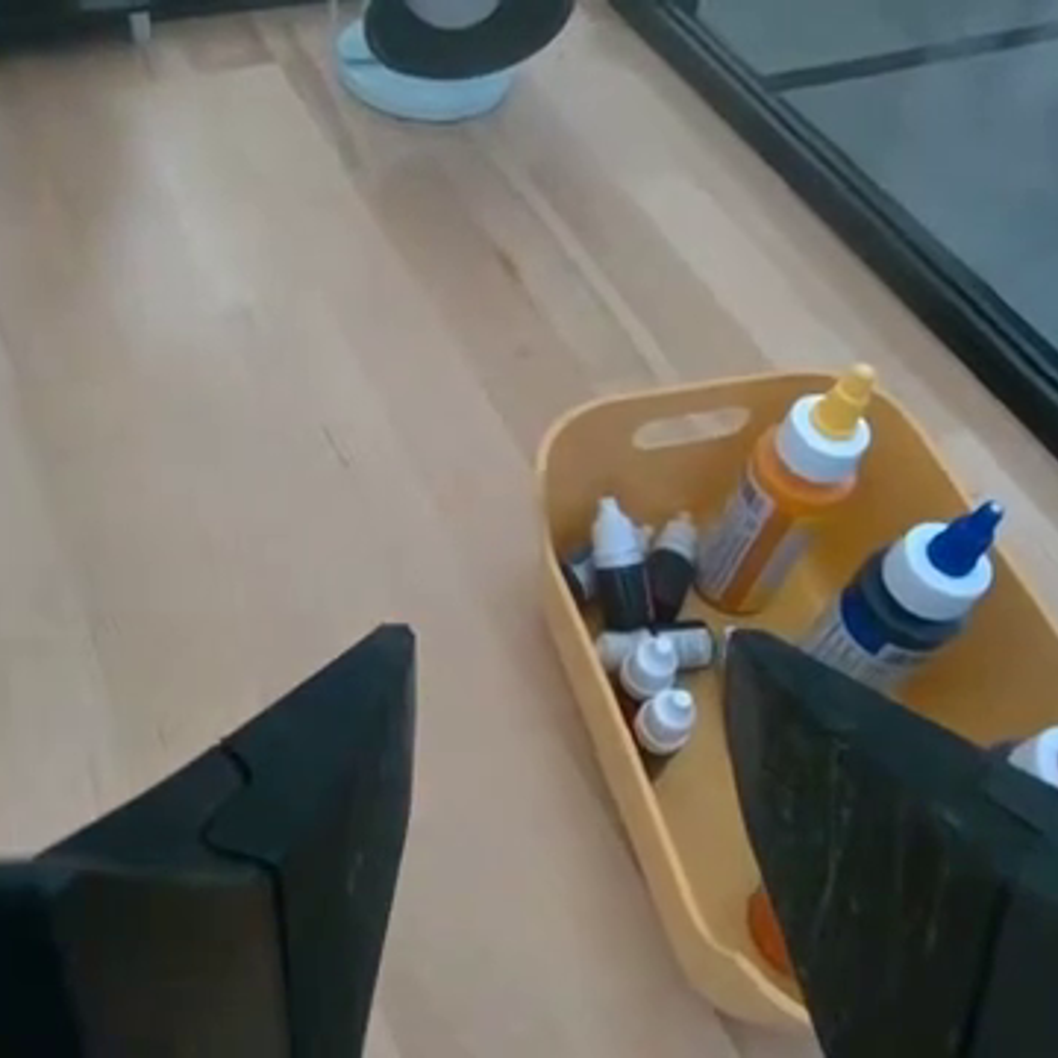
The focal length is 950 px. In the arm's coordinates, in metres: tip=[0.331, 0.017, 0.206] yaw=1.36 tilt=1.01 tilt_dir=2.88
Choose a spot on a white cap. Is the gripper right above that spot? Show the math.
White cap: at (665, 718)
Where the gripper would land: (444, 1029)
Offset right in the image: about 0.065 m
Offset up in the image: about 0.083 m
Image right, in the arm's axes = (cos(yaw), sin(yaw)) = (cos(1.36), sin(1.36)) = (0.209, 0.978)
Image up, in the arm's axes = (-sin(yaw), cos(yaw)) = (-0.978, 0.209)
Move = offset right * image right + offset up * image up = 0.065 * (0.209, 0.978) + 0.083 * (-0.978, 0.209) = (-0.068, 0.081) m
New position = tip + move = (0.331, 0.017) + (-0.068, 0.081) = (0.263, 0.098) m
Length of the move = sqrt((-0.068)^2 + 0.081^2) = 0.106 m
Lined up (within 0.02 m)? 0.106 >= 0.02, so no
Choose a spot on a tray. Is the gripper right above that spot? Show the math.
Tray: at (645, 451)
Where the gripper would land: (444, 1029)
Offset right in the image: about 0.065 m
Offset up in the image: about 0.184 m
Image right, in the arm's axes = (cos(yaw), sin(yaw)) = (cos(1.36), sin(1.36)) = (0.209, 0.978)
Image up, in the arm's axes = (-sin(yaw), cos(yaw)) = (-0.978, 0.209)
Move = offset right * image right + offset up * image up = 0.065 * (0.209, 0.978) + 0.184 * (-0.978, 0.209) = (-0.166, 0.102) m
New position = tip + move = (0.331, 0.017) + (-0.166, 0.102) = (0.165, 0.119) m
Length of the move = sqrt((-0.166)^2 + 0.102^2) = 0.195 m
Lined up (within 0.02 m)? 0.195 >= 0.02, so no
